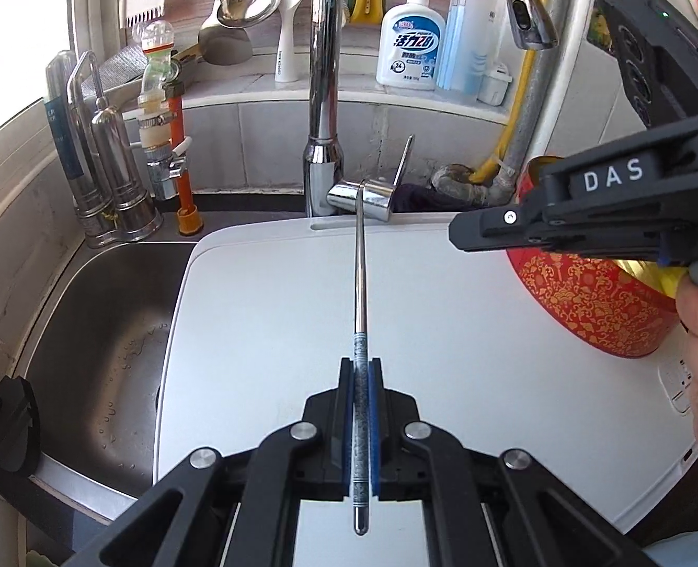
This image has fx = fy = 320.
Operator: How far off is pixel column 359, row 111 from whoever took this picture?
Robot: That's 382 millimetres.
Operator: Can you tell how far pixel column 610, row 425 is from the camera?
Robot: 181 millimetres or so.
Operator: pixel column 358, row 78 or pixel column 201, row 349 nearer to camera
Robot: pixel column 201, row 349
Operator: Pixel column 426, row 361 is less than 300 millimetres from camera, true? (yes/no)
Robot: yes
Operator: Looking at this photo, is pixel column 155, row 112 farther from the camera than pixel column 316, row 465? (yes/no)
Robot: yes
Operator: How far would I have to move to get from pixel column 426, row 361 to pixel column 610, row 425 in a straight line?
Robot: The distance is about 178 millimetres.
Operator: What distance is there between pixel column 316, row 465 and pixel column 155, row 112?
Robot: Around 266 millimetres, point to point.
